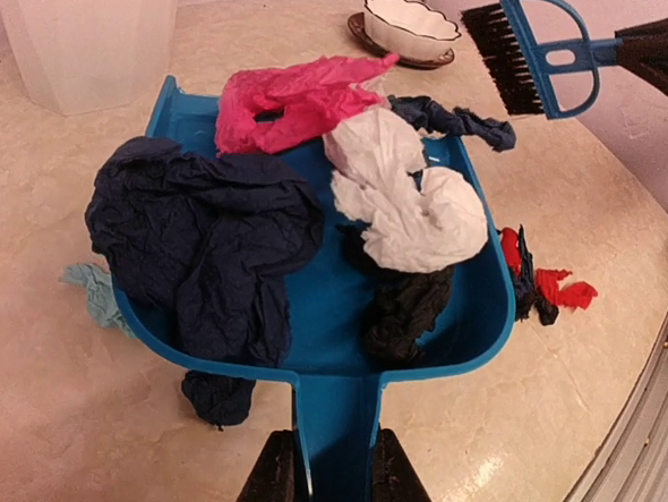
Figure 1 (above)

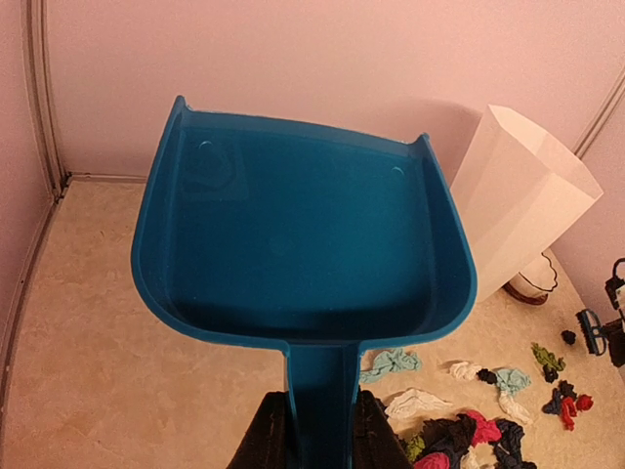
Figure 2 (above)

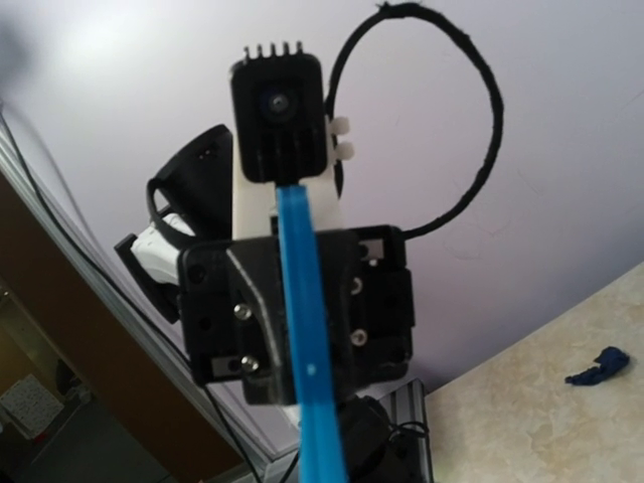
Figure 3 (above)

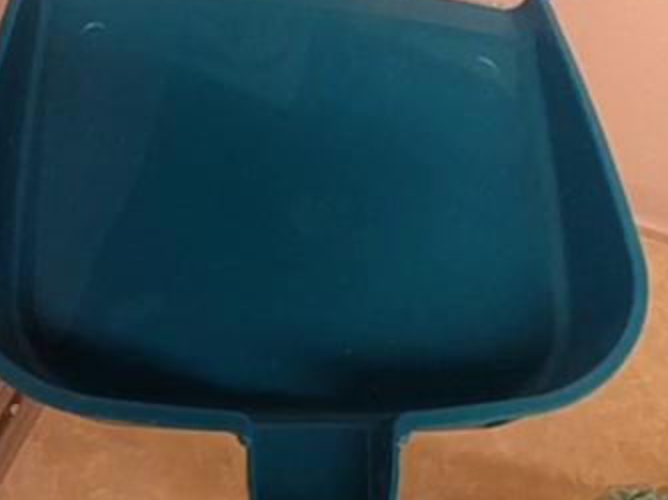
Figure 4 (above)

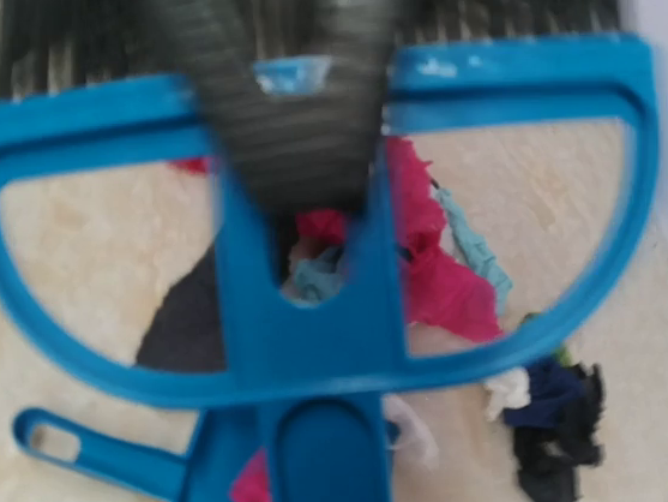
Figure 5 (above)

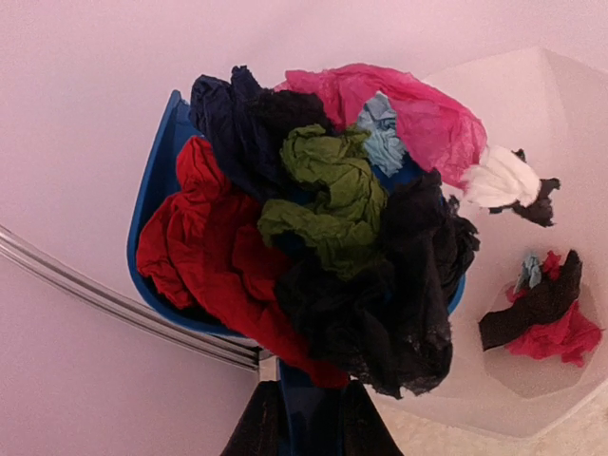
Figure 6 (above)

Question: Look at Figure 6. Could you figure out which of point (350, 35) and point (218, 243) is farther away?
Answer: Point (350, 35).

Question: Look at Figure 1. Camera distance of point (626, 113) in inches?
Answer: 21.0 in.

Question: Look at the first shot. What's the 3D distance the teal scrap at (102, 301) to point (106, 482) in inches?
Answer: 4.3 in.

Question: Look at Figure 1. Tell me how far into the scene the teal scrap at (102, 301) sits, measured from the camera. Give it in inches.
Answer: 8.6 in.

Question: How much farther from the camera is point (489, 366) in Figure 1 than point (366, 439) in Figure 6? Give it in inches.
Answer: 7.7 in.

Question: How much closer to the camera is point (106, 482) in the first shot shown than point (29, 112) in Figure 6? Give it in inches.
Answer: 3.8 in.

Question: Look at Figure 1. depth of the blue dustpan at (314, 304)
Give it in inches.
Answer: 4.7 in.

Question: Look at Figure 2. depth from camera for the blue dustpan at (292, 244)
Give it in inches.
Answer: 4.9 in.

